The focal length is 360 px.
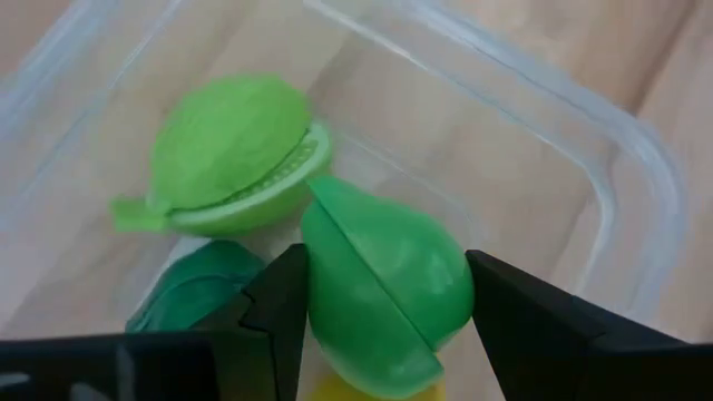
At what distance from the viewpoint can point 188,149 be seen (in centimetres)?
12.4

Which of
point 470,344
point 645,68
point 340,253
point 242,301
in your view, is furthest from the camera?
point 645,68

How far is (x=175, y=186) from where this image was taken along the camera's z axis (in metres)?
0.12

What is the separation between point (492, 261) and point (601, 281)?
0.10 metres

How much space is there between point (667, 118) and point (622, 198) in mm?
50

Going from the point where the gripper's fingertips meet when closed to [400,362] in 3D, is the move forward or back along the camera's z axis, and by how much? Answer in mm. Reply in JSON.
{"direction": "back", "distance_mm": 22}

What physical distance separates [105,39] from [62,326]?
13.3 centimetres

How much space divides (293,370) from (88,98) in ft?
0.54

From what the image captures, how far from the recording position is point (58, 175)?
0.16 metres

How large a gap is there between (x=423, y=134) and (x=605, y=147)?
0.09m

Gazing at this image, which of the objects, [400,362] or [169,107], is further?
[169,107]

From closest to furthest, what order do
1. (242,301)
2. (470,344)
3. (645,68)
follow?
1. (242,301)
2. (470,344)
3. (645,68)

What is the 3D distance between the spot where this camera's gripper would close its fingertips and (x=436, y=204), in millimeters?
65

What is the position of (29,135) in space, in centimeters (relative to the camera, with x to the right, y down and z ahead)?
(-14.8, -3.1, 16.4)

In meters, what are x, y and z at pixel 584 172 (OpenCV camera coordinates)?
(0.110, -0.015, 0.173)

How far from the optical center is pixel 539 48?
18.3 cm

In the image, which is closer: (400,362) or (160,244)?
(400,362)

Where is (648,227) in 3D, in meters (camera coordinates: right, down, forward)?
(0.139, 0.011, 0.170)

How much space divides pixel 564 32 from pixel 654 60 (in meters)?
0.05

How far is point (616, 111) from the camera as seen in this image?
0.588ft

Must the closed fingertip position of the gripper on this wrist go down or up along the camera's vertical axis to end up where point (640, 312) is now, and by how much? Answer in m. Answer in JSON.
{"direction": "down", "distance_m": 0.031}

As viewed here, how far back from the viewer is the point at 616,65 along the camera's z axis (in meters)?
0.18

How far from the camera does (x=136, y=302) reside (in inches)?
6.04

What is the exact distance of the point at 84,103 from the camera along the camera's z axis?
0.17 m

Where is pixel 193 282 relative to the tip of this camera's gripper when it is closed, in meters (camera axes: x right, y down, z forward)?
(-0.061, 0.006, 0.004)

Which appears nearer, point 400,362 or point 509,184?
point 400,362

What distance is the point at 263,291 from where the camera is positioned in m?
0.08
